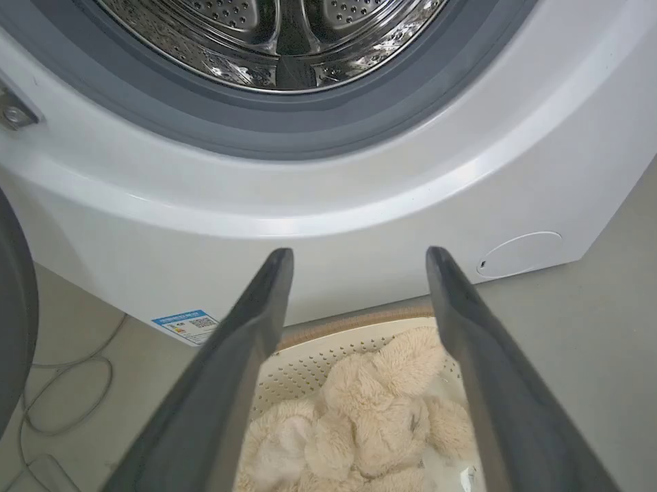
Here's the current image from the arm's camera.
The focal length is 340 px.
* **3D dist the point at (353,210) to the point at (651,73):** 10.7 in
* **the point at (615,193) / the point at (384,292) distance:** 11.9 in
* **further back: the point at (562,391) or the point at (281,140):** the point at (562,391)
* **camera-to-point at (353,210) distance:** 13.3 in
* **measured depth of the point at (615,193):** 13.1 in
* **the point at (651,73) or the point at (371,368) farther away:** the point at (371,368)
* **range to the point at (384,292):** 18.4 in
